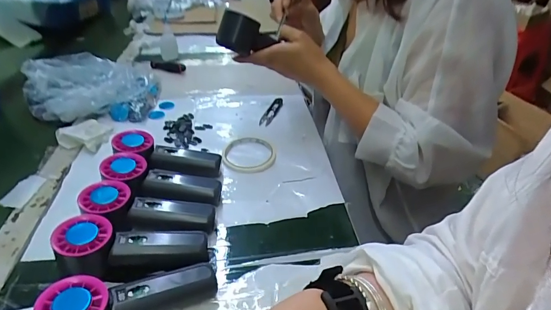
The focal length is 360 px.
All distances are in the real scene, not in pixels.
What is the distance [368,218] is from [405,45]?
0.290 meters

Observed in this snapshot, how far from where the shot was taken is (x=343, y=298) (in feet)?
0.863

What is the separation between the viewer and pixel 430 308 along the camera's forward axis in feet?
0.897

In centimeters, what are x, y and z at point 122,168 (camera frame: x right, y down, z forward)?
(-19.9, 1.8, 47.5)

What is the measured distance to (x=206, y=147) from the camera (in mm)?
600

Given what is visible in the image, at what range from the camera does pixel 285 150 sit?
60.8 centimetres

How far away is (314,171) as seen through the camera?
56.7cm

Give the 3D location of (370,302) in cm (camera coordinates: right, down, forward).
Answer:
(7.0, 10.9, 26.9)

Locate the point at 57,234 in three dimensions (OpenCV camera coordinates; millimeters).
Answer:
(-226, 82, 378)

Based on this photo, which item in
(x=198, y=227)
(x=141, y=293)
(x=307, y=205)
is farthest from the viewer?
(x=307, y=205)

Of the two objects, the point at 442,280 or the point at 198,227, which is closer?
the point at 442,280

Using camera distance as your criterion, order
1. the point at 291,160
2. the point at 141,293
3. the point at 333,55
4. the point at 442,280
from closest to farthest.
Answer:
the point at 442,280 < the point at 141,293 < the point at 291,160 < the point at 333,55

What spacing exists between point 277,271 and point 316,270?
0.046 metres

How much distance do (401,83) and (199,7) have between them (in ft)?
3.696

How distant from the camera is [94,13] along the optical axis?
4.201ft

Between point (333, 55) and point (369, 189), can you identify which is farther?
point (333, 55)

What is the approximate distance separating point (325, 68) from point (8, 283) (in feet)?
1.557

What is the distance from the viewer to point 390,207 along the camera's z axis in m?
0.626

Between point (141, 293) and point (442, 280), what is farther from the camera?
point (141, 293)

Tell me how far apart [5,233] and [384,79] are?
53.7 centimetres

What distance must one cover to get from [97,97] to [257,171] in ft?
1.089

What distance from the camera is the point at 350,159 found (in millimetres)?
617

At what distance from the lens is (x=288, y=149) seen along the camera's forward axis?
609 millimetres
